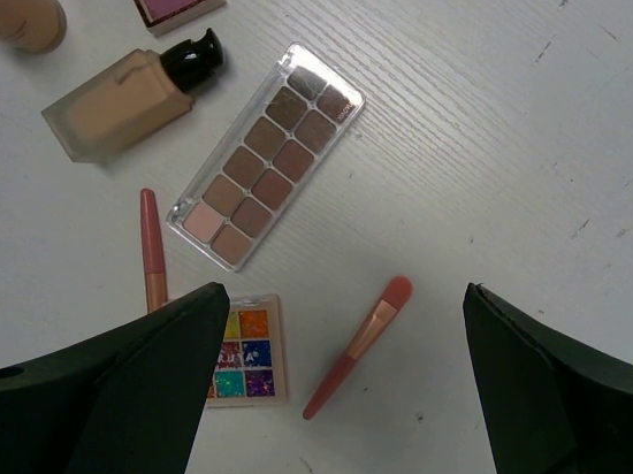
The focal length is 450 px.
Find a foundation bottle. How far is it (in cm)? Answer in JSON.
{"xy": [122, 100], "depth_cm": 23.6}
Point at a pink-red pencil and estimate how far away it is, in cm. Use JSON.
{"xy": [352, 348], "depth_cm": 27.8}
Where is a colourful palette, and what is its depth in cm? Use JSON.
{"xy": [241, 352], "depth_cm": 28.1}
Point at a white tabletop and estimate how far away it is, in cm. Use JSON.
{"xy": [571, 135], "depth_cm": 26.0}
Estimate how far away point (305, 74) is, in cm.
25.9
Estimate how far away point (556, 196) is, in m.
0.266
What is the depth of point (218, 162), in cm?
26.8
